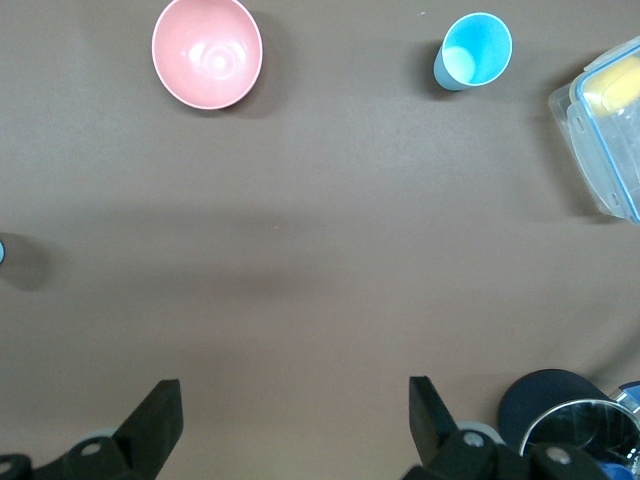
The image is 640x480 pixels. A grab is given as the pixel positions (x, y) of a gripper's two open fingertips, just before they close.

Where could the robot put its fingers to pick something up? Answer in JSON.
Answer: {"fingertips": [[429, 91], [461, 63]]}

